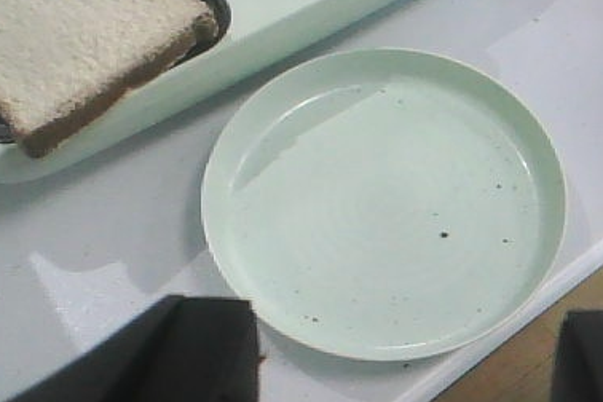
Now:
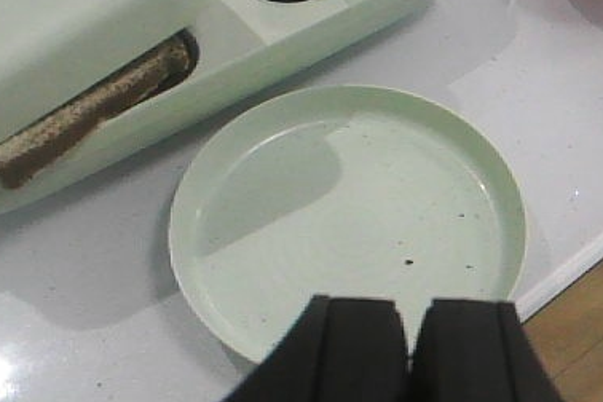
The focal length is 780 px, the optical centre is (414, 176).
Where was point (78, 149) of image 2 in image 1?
[110, 116]
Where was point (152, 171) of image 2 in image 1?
[184, 135]
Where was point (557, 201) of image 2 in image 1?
[598, 173]
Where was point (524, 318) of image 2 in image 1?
[564, 292]
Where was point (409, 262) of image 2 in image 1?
[444, 235]
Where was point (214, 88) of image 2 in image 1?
[245, 52]
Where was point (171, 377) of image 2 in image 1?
hidden
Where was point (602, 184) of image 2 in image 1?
out of view
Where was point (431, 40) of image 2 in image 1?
out of view
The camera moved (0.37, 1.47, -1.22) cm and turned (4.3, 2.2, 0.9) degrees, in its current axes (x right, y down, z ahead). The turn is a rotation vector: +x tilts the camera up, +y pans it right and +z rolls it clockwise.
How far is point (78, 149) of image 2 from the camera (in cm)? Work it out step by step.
Same point in image 1: (110, 116)
Lens distortion: small
With the camera's turn undone = (110, 116) rotated by (-4.3, -2.2, -0.9) degrees = (75, 179)
Shift in y = 179 - 149 = 30 px
Pixels from centre = 179 - 176 = 3 px
Depth = (focal length * move down - pixels from centre * move ahead) / shift = (780 * 1.47 - 3 * (-1.22)) / 30 = (1146.6 - (-3.66)) / 30 = 1150.26 / 30 = 38.3 cm
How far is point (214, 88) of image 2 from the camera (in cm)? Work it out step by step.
Same point in image 1: (245, 52)
Lens distortion: small
With the camera's turn undone = (245, 52) rotated by (-4.3, -2.2, -0.9) degrees = (214, 113)
Shift in y = 113 - 88 = 25 px
Pixels from centre = 113 - 176 = -63 px
Depth = (focal length * move down - pixels from centre * move ahead) / shift = (780 * 1.47 - (-63) * (-1.22)) / 25 = (1146.6 - 76.86) / 25 = 1069.74 / 25 = 42.8 cm
